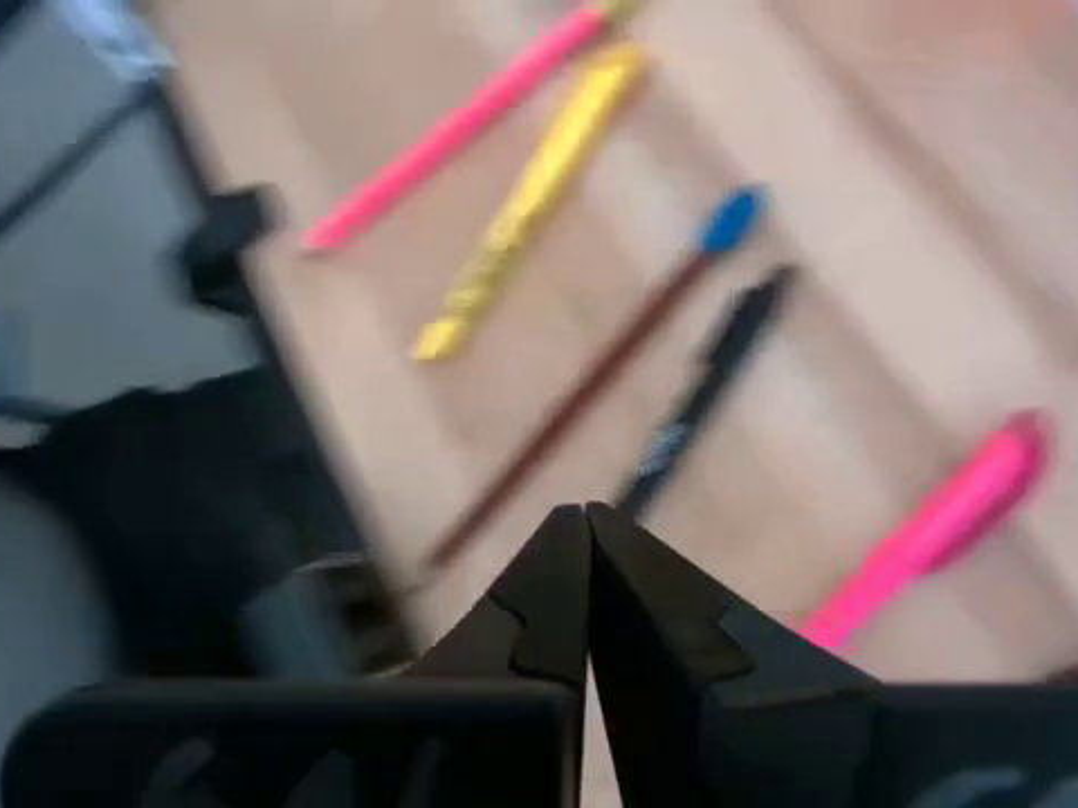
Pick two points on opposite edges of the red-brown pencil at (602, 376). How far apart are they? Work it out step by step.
True size: about 16.2 cm
Opposite edges: (444, 567), (759, 190)
Apparent size = sqrt((759 - 444)^2 + (567 - 190)^2) = 491 px
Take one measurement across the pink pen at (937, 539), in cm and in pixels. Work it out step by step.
True size: about 1.6 cm
Opposite edges: (914, 516), (955, 558)
Apparent size = sqrt((955 - 914)^2 + (558 - 516)^2) = 59 px
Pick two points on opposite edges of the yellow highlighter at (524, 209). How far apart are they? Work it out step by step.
True size: about 13.3 cm
Opposite edges: (429, 360), (630, 44)
Apparent size = sqrt((630 - 429)^2 + (360 - 44)^2) = 375 px
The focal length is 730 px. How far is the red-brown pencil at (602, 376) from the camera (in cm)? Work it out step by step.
Distance from the camera = focal length * true size / apparent size = 730 * 16.2 / 491 = 24.1 cm
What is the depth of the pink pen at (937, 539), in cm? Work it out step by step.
Distance from the camera = focal length * true size / apparent size = 730 * 1.6 / 59 = 19.8 cm
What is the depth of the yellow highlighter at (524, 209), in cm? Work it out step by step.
Distance from the camera = focal length * true size / apparent size = 730 * 13.3 / 375 = 25.9 cm
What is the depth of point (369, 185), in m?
0.290
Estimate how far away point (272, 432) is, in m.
0.286
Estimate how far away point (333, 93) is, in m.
0.305
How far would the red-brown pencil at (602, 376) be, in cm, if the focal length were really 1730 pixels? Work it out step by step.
Distance from the camera = focal length * true size / apparent size = 1730 * 16.2 / 491 = 57.1 cm
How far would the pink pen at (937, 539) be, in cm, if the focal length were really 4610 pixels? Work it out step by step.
Distance from the camera = focal length * true size / apparent size = 4610 * 1.6 / 59 = 125.0 cm
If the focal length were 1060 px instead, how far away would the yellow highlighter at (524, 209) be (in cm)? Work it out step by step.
Distance from the camera = focal length * true size / apparent size = 1060 * 13.3 / 375 = 37.6 cm
